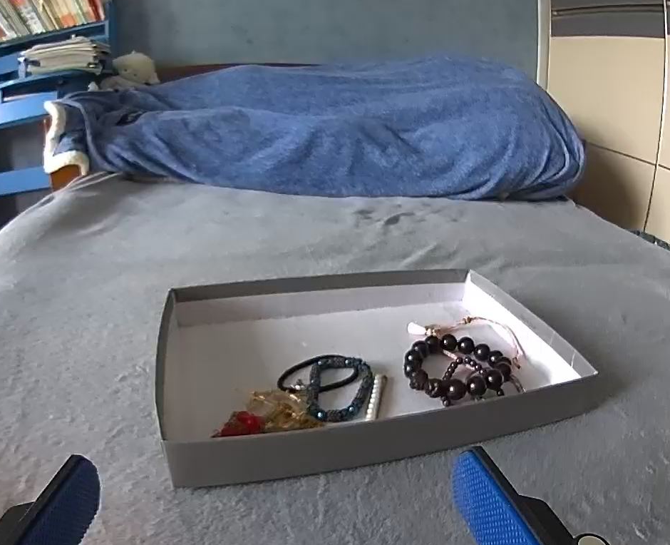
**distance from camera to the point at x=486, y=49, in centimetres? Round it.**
179 cm

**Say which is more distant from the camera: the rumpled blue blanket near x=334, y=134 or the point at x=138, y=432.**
the rumpled blue blanket near x=334, y=134

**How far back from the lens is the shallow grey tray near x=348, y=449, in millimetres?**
216 mm

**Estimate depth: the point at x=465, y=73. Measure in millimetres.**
1198 mm

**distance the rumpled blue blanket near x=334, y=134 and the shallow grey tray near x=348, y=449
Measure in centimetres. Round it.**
90 cm

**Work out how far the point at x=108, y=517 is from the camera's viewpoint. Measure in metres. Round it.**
0.17 m

